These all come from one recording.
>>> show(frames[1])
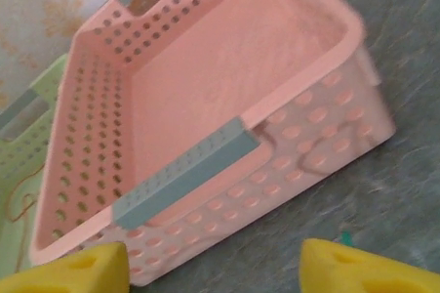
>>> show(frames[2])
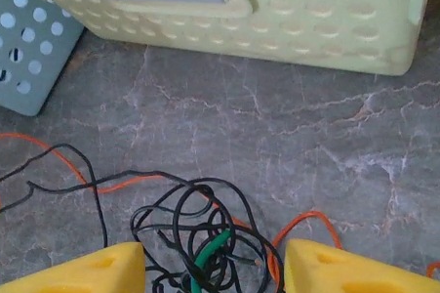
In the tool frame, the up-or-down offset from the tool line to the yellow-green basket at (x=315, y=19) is 4.2 cm up.
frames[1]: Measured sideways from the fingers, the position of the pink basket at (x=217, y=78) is 0.5 cm to the right.
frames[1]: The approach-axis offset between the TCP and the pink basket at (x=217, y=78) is 25.2 cm.
